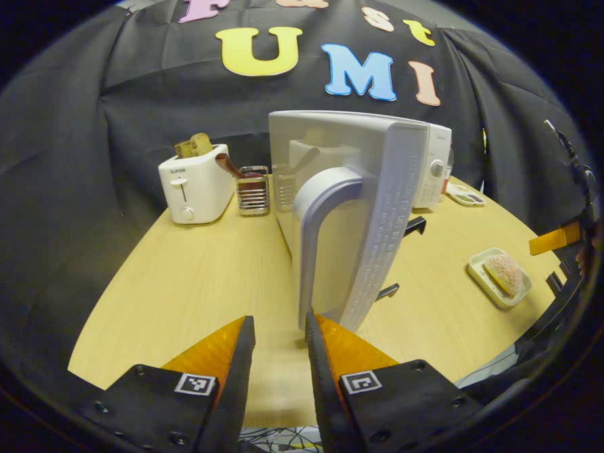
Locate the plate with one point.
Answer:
(487, 281)

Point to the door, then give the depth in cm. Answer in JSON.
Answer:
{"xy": [386, 204], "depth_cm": 11.6}

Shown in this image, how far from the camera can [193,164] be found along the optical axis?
0.406 metres

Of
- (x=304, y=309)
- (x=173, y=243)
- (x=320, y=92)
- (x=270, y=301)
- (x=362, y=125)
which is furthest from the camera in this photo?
(x=320, y=92)

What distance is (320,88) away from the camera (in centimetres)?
75.0

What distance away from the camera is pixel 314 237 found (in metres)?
0.140

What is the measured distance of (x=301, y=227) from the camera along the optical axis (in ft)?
0.451

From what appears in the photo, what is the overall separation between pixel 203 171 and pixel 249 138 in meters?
0.446

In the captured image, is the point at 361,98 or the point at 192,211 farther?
the point at 361,98

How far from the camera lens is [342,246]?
163 millimetres

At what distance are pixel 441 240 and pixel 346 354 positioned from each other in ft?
1.537

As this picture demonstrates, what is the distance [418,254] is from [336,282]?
1.003 feet

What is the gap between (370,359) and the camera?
85mm

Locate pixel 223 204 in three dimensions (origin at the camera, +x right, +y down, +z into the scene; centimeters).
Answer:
(-20.2, -6.4, 52.9)

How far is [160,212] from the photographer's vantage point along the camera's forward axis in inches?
31.83

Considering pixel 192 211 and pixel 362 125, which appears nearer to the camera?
pixel 362 125

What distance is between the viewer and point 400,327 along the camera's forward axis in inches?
10.15

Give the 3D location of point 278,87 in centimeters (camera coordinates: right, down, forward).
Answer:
(-7.4, -63.8, 70.5)

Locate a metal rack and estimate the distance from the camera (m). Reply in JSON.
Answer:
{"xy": [254, 190], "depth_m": 0.506}

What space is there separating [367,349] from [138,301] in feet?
1.187

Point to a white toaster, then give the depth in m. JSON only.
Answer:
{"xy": [195, 183], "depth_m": 0.428}
